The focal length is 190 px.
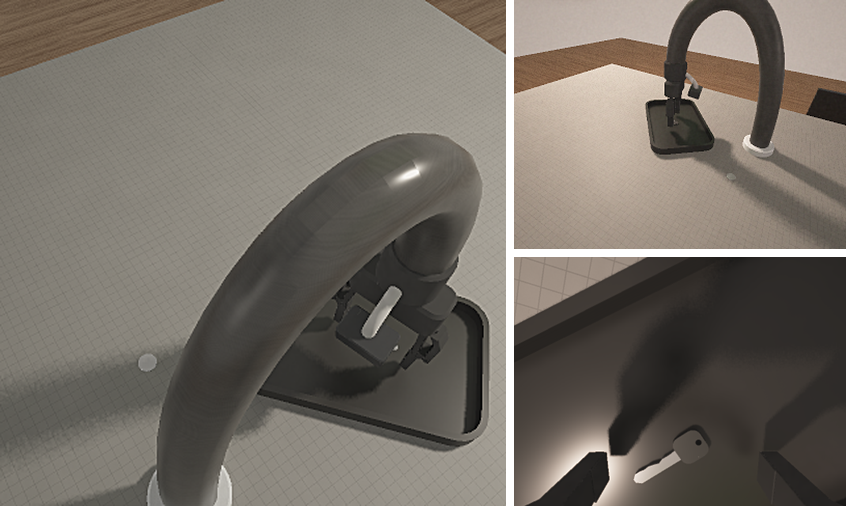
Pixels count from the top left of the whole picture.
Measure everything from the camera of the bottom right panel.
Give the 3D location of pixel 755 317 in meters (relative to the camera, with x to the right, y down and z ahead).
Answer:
(0.043, -0.036, 0.111)

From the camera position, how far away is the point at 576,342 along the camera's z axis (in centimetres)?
10.9

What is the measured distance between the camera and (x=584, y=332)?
0.357 ft

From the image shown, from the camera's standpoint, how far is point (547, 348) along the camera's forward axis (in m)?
0.109

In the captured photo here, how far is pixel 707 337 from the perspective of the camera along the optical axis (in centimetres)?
11.1

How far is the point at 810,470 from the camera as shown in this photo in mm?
121

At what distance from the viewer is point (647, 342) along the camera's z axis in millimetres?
110

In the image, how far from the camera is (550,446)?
115mm

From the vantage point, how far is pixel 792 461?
120 mm

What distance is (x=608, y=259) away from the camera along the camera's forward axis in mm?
108
